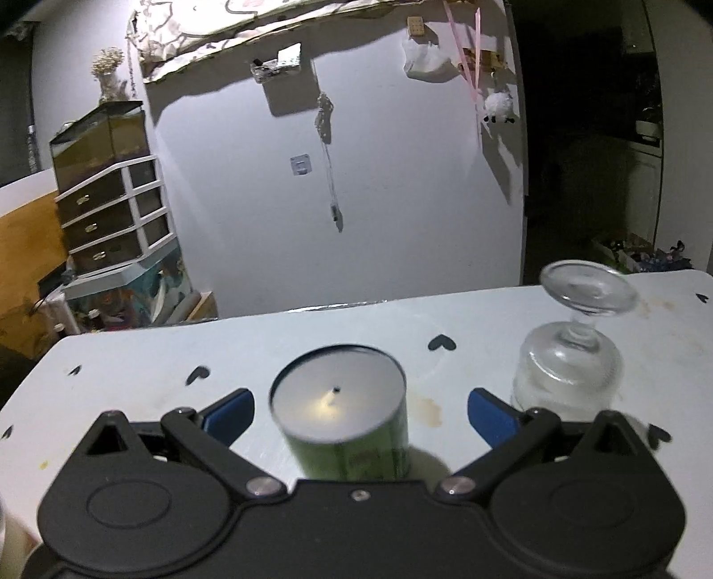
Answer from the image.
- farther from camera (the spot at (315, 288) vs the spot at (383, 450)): The spot at (315, 288).
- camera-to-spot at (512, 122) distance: 755 mm.
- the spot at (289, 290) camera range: 1047 mm.
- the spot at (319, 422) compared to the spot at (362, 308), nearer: The spot at (319, 422).
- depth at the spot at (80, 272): 751 mm.
